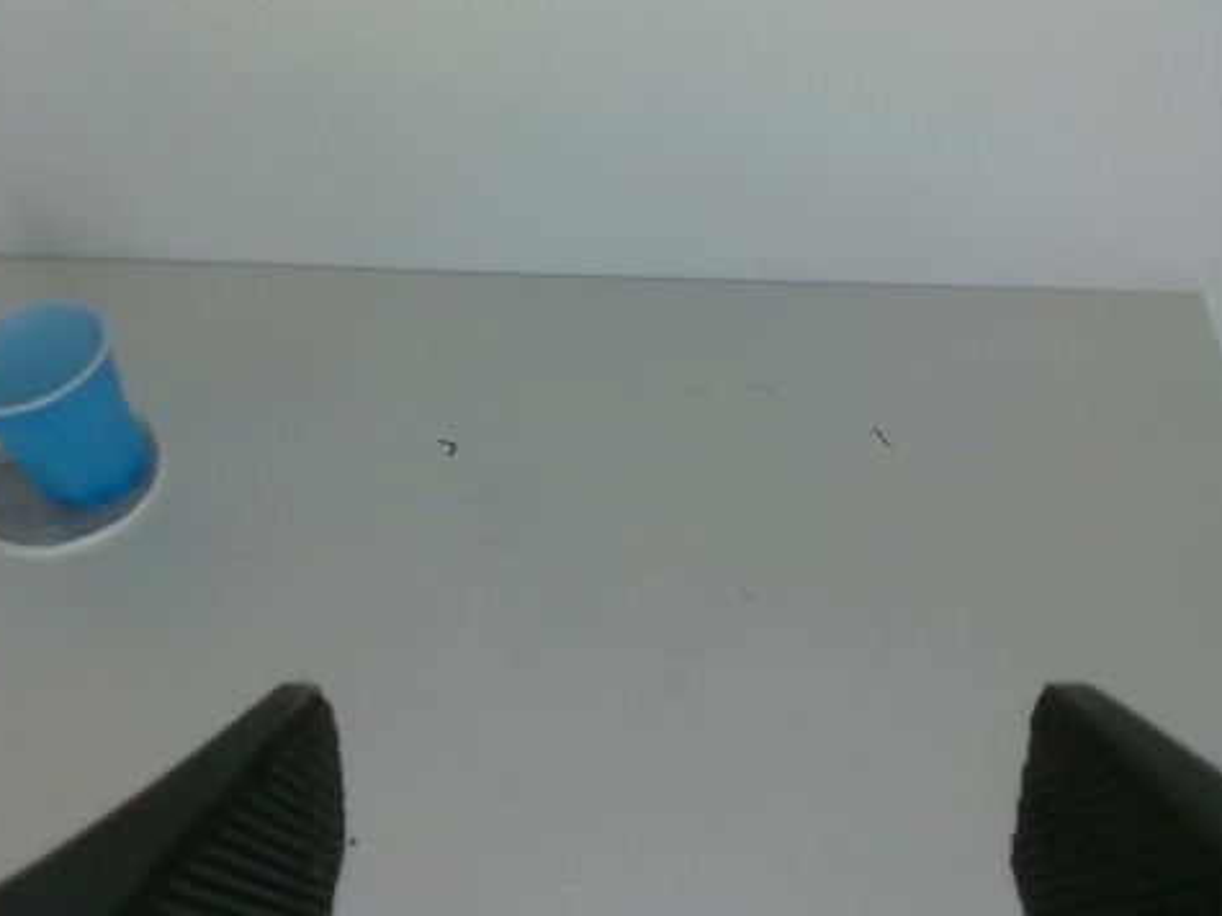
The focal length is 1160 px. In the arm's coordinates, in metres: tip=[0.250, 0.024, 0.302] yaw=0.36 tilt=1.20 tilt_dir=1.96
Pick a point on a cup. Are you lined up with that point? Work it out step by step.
Cup: pixel (52, 405)
Where the gripper would land if it went straight down: below the image
Offset right in the image ~ -0.261 m
Offset up in the image ~ 0.310 m
Image right, in the arm's axes = (cos(yaw), sin(yaw)) = (cos(0.36), sin(0.36)) = (0.936, 0.352)
Image up, in the arm's axes = (-sin(yaw), cos(yaw)) = (-0.352, 0.936)
Move = offset right * image right + offset up * image up = -0.261 * (0.936, 0.352) + 0.310 * (-0.352, 0.936) = (-0.353, 0.198) m
New position = tip + move = (0.250, 0.024) + (-0.353, 0.198) = (-0.103, 0.222) m
Distance to move = sqrt((-0.353)**2 + 0.198**2) = 0.405 m
Lined up (within 0.02 m)? 0.405 >= 0.02, so no
